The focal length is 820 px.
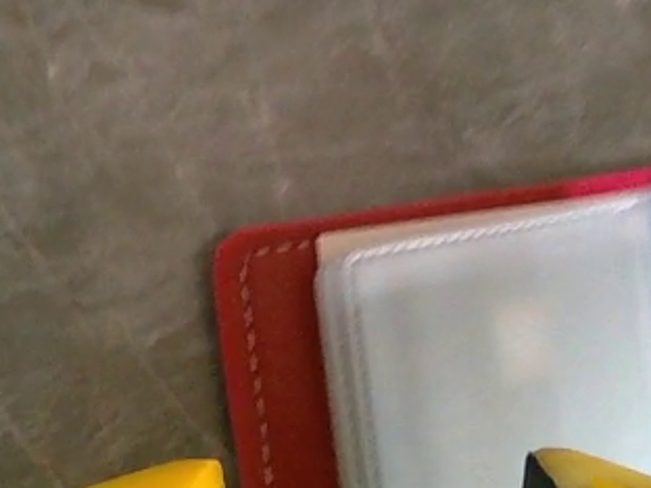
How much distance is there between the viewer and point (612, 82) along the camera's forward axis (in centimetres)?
13.9

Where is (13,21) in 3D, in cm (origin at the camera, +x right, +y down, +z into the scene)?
(-3.9, -2.8, 10.2)

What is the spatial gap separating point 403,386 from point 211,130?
0.141 feet

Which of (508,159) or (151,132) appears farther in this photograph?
(508,159)

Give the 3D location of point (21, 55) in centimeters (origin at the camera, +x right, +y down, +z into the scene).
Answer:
(-3.8, -2.4, 10.3)

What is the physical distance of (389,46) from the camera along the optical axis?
123mm

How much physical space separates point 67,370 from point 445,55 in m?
0.071

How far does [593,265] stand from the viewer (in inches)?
4.82

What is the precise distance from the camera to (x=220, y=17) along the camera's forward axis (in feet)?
0.370

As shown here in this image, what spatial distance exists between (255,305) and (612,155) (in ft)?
0.228

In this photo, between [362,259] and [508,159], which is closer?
[362,259]

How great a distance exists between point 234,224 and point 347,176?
1.8cm

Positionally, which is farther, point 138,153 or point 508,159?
point 508,159

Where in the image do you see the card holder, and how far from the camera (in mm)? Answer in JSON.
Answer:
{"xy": [261, 399], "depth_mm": 110}

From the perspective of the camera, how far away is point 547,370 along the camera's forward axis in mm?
117

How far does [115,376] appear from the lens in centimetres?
10.6

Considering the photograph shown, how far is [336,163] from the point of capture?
119 millimetres

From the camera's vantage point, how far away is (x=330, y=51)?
0.119 m
